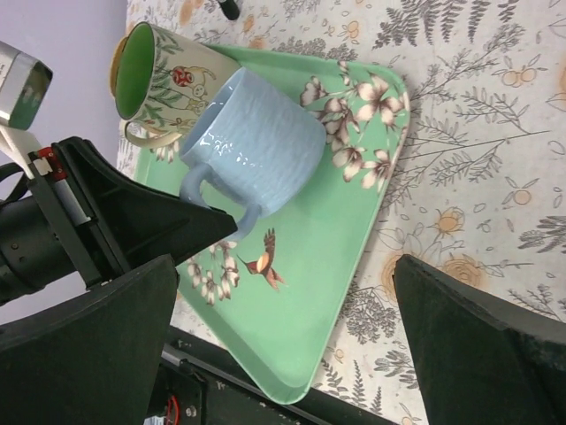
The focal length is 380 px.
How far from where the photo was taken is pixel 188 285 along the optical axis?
50.1cm

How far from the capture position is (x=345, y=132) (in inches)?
13.05

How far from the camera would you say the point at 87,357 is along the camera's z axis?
3.34 inches

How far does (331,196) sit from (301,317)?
0.381 feet

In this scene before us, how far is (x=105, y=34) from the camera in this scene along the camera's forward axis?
30.83 inches

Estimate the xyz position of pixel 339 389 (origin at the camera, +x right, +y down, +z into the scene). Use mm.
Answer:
(48, 150, 322)

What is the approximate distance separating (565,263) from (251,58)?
354mm

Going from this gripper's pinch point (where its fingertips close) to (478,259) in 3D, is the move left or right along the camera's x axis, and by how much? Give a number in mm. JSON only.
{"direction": "right", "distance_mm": 128}

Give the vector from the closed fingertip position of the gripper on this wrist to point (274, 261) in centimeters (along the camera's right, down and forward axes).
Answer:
(-0.9, 2.9, 23.6)

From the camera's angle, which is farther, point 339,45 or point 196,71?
point 196,71

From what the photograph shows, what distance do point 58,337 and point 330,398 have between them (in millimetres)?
306

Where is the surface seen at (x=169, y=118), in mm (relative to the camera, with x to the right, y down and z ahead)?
(-120, -100, 407)

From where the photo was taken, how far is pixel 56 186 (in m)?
0.22

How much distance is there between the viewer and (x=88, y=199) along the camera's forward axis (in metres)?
0.23

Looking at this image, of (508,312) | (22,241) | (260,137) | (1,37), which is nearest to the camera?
(508,312)

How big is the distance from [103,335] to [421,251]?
235mm

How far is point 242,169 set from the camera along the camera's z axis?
0.939ft

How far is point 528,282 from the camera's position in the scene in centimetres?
22.7

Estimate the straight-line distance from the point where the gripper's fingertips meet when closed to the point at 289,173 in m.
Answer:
0.15

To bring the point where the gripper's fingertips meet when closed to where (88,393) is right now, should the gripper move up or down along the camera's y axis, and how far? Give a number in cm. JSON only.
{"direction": "down", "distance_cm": 2.1}

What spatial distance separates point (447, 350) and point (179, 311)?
477 millimetres

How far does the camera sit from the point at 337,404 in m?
0.33

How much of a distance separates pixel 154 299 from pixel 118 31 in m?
0.84

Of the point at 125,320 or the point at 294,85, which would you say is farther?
the point at 294,85

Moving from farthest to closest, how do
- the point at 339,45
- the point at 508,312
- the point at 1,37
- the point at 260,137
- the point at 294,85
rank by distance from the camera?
the point at 1,37
the point at 294,85
the point at 339,45
the point at 260,137
the point at 508,312

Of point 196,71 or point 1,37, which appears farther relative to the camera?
point 1,37

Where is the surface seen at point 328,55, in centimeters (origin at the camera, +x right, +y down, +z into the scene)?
(4.3, -14.7, 35.7)
